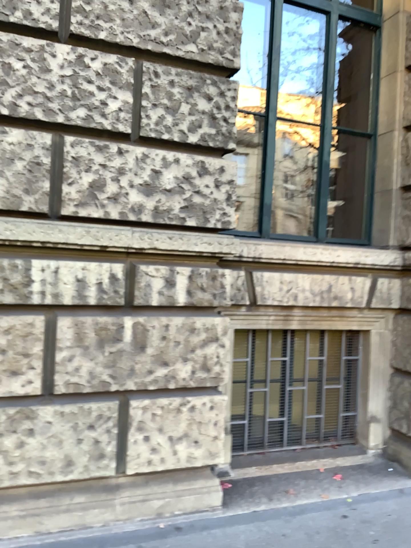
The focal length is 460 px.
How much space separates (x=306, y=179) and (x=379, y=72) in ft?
3.70

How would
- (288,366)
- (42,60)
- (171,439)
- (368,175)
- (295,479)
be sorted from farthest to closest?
(368,175), (288,366), (295,479), (171,439), (42,60)

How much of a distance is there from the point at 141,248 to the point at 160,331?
0.52m

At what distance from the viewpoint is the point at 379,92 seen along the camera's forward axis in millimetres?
3980

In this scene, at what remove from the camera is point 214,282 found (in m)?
2.98

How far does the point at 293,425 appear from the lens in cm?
377

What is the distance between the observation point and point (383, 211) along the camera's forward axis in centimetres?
397

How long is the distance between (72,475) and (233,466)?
48.7 inches

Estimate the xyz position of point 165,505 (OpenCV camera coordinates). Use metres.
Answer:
(-0.24, 1.46, 2.81)

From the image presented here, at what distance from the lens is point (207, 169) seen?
2918mm

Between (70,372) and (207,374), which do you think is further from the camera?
(207,374)

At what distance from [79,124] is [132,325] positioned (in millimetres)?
1208

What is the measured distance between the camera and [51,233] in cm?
256

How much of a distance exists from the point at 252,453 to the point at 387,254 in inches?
75.6

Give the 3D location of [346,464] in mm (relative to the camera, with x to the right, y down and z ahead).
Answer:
(1120, 1549, 3611)

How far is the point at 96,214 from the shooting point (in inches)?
105

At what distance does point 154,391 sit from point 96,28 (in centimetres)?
217

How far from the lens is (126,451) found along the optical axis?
2.77 m

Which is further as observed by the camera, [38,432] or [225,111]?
[225,111]

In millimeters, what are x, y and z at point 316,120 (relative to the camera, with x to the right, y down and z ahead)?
(975, -1288, 3984)

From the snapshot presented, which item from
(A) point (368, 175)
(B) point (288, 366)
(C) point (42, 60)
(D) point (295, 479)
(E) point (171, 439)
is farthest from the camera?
(A) point (368, 175)

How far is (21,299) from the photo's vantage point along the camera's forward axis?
2.54 m

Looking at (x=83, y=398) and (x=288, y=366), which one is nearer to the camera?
(x=83, y=398)
